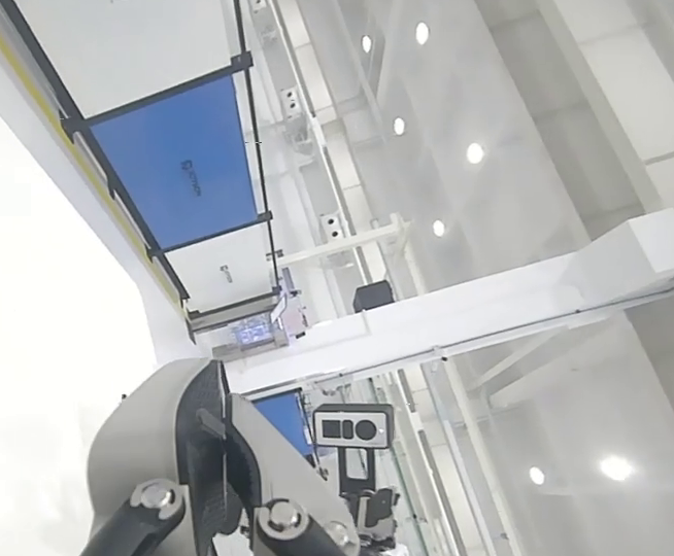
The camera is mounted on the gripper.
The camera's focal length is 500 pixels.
Comparing how far the spot at pixel [212, 91] and the spot at pixel [591, 28] are from the camera, the nearer is the spot at pixel [212, 91].
Comparing how far the spot at pixel [58, 478] and the spot at pixel [635, 378] are from the camera, the nearer is the spot at pixel [58, 478].
Comparing how far the spot at pixel [54, 456] and the spot at pixel [565, 132] are from the camera, the nearer is the spot at pixel [54, 456].
The spot at pixel [570, 548] is at a depth of 4.09 metres.
